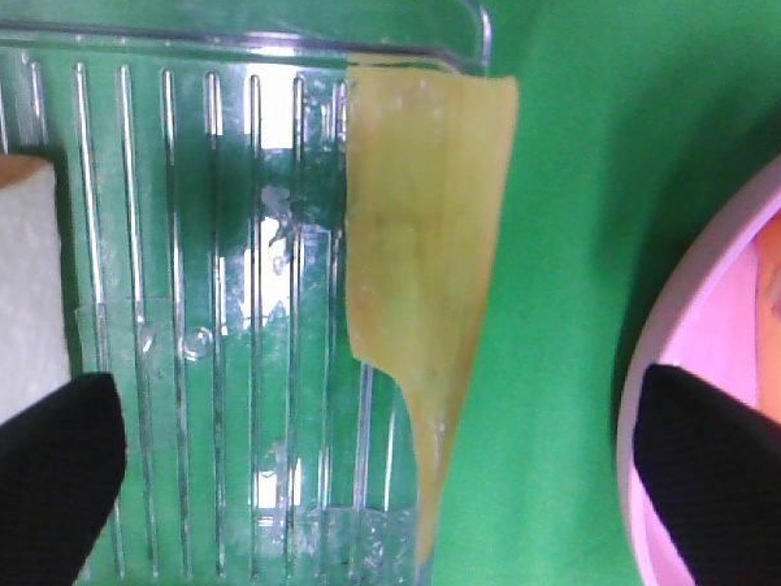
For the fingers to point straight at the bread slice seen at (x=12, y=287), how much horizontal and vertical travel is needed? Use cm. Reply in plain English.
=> Jog 8.7 cm to the left and 0.8 cm up.
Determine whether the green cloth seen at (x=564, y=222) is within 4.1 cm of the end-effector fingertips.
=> No
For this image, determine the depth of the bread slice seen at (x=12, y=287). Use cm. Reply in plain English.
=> It's roughly 15.5 cm from the lens.
